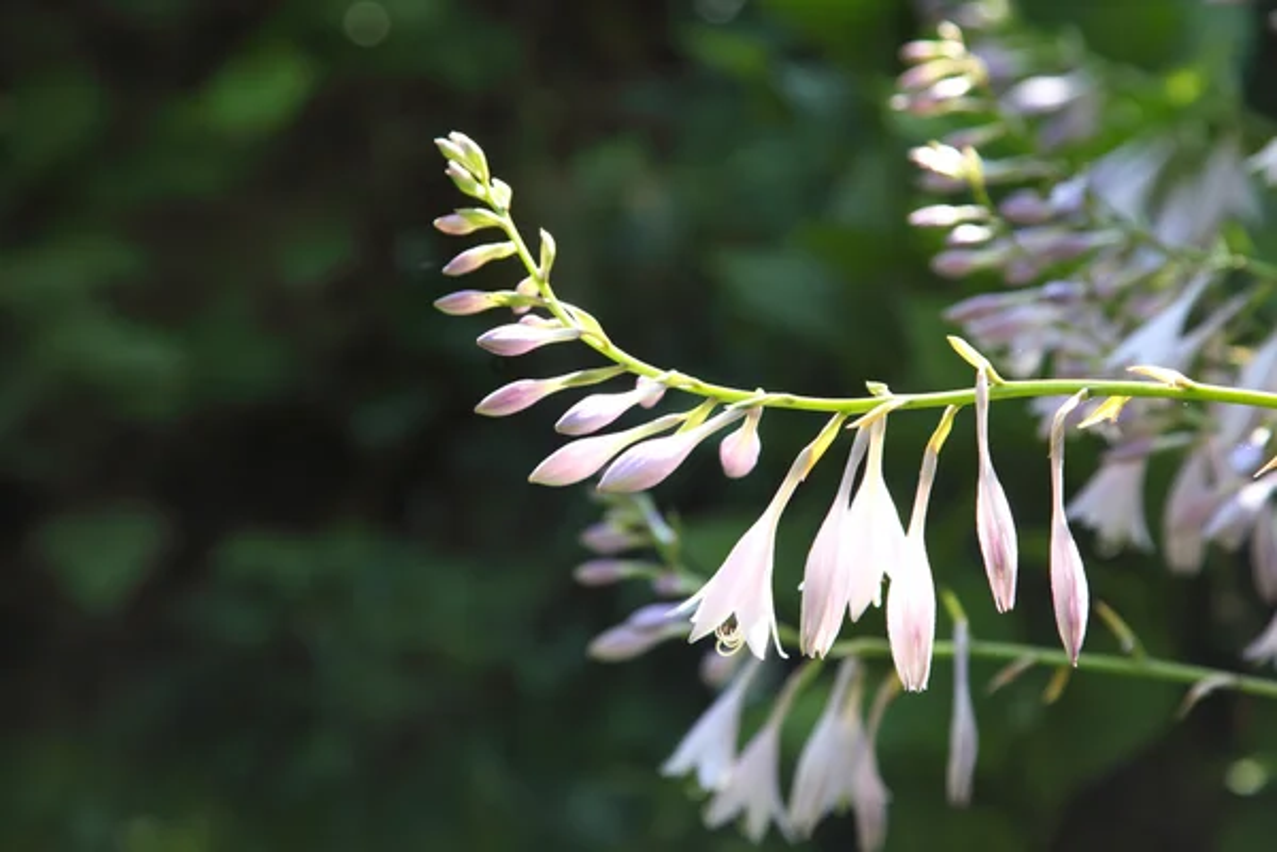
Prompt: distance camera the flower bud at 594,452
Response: around 402 millimeters

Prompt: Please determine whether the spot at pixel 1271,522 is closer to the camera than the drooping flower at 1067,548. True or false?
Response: false

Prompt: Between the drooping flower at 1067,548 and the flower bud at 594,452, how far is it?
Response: around 83 millimeters

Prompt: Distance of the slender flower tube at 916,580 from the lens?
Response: around 388 millimeters

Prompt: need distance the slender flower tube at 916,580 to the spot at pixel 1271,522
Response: around 172 millimeters

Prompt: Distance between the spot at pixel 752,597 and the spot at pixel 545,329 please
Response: around 59 millimeters

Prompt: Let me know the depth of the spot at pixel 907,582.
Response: around 388 millimeters

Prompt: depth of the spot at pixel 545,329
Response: around 401 millimeters

